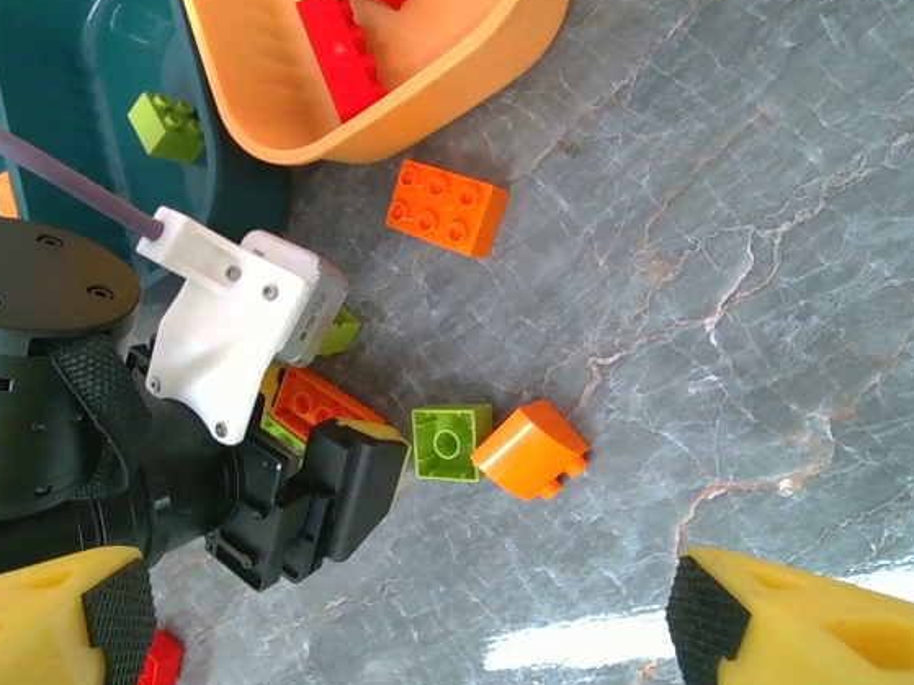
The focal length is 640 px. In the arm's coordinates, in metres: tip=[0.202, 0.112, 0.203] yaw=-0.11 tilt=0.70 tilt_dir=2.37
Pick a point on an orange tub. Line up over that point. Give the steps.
Orange tub: at (517, 30)
Going straight down, the gripper lands at: (677, 406)
Gap right in the image: about -0.046 m
Gap up in the image: about 0.139 m
Image right, in the arm's axes = (cos(yaw), sin(yaw)) = (cos(-0.11), sin(-0.11)) = (0.994, -0.110)
Image up, in the arm's axes = (-sin(yaw), cos(yaw)) = (0.110, 0.994)
Move = gap right * image right + gap up * image up = -0.046 * (0.994, -0.110) + 0.139 * (0.110, 0.994) = (-0.030, 0.143) m
Goal = tip + move = (0.202, 0.112) + (-0.030, 0.143) = (0.172, 0.255) m
Distance to move = sqrt((-0.030)^2 + 0.143^2) = 0.146 m
Lined up before moving (within 0.02 m)? 0.146 >= 0.02, so no
